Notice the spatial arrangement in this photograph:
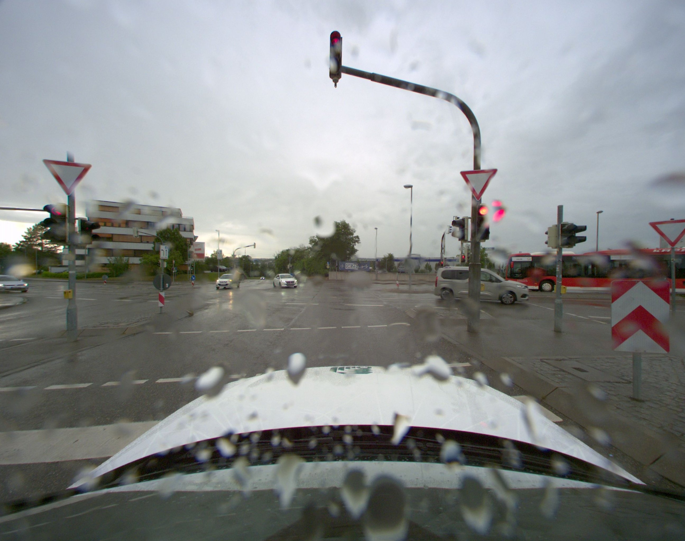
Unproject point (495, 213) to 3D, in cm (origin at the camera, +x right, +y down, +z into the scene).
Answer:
(356, -131, 617)

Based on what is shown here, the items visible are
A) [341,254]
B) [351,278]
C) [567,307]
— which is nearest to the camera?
[567,307]

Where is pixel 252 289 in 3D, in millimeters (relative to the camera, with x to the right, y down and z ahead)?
(-8777, 1918, 23754)

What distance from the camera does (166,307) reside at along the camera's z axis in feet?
29.3

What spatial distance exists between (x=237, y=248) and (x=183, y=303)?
3534 centimetres

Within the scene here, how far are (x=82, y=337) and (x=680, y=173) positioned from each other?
10674 mm

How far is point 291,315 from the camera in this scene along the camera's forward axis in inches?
351

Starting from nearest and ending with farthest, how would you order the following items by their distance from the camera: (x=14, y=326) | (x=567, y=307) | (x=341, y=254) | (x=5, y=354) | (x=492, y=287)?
(x=567, y=307) → (x=5, y=354) → (x=14, y=326) → (x=492, y=287) → (x=341, y=254)

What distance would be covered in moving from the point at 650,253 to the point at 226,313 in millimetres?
26111

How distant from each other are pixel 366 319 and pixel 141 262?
59049 mm

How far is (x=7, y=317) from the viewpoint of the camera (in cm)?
976

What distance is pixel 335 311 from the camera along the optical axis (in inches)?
380

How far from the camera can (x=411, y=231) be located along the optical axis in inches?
777

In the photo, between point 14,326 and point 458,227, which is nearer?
point 458,227

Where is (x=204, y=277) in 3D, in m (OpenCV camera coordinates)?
(-31.51, 1.90, 56.42)

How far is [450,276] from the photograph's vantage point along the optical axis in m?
13.6

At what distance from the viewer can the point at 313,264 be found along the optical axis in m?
71.2

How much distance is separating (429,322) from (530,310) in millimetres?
5880

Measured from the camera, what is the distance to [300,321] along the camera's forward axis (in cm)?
777

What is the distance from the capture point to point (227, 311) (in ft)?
33.0

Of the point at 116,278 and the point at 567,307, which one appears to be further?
the point at 116,278

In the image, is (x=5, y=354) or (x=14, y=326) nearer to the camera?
(x=5, y=354)

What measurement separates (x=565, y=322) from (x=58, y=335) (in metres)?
10.4
